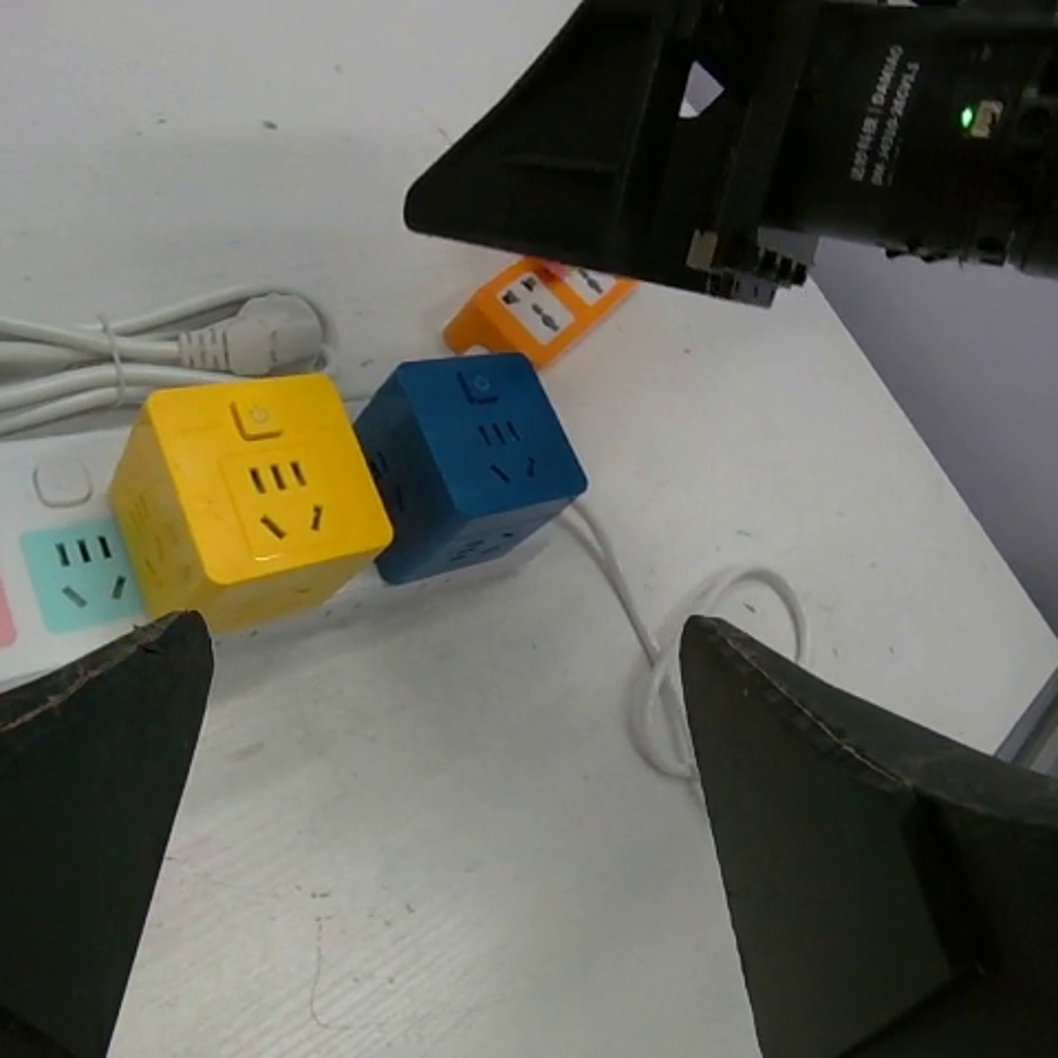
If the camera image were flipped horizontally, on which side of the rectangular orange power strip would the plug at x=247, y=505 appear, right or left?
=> right
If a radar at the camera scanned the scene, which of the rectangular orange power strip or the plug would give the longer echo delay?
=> the rectangular orange power strip
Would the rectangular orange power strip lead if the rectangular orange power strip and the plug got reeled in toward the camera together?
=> no
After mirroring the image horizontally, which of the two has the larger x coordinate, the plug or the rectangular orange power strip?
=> the plug
